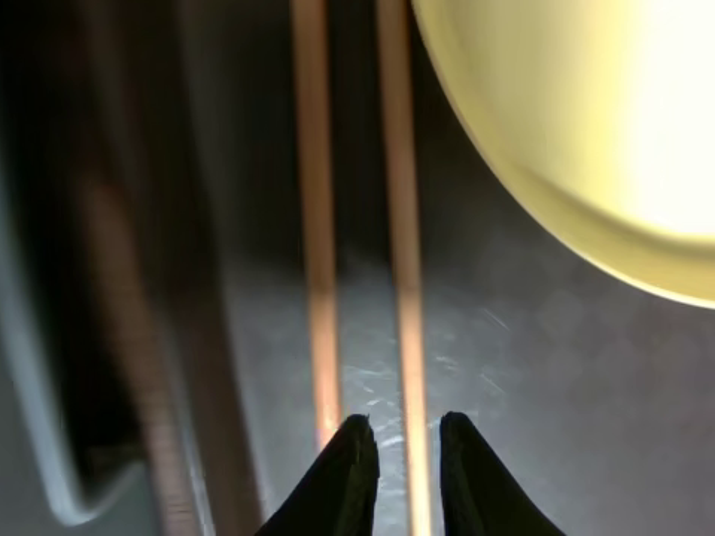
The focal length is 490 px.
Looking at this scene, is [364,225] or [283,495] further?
[364,225]

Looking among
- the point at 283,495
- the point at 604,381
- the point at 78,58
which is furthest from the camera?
the point at 604,381

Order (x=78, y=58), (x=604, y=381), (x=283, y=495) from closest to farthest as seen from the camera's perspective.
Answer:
(x=283, y=495)
(x=78, y=58)
(x=604, y=381)

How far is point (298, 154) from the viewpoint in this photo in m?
0.126

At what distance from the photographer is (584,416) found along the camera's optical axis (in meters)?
0.143

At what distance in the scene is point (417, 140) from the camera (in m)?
0.125

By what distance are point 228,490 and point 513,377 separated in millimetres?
89

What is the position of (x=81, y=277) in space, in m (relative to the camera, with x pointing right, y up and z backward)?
(-0.070, -0.002, -0.130)

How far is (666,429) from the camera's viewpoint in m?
0.144

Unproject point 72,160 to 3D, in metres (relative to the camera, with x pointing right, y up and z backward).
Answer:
(-0.069, 0.026, -0.122)

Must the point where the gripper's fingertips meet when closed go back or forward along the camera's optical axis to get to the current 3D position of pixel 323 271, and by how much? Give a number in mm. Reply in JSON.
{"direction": "forward", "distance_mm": 38}

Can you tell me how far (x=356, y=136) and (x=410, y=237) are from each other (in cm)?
3.0

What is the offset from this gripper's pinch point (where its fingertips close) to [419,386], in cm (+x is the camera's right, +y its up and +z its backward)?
(1.1, -0.1, -4.6)

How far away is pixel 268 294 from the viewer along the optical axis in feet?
0.438

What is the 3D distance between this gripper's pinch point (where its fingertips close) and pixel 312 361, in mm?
48

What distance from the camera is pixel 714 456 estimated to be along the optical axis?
0.146 metres

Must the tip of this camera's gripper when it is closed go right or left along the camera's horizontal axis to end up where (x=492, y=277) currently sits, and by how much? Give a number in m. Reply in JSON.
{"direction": "right", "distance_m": 0.030}

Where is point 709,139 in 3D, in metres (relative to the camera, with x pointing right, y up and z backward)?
(0.097, 0.035, -0.124)

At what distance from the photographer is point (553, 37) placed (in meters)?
0.119

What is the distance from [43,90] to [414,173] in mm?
90

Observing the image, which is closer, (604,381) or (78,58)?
(78,58)

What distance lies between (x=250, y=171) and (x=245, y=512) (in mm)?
99

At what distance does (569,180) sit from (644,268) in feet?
0.103

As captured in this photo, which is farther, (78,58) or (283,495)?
(78,58)

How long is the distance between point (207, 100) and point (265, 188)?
0.025 meters

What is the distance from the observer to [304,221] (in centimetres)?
12.9

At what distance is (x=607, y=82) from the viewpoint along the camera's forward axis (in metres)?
0.121
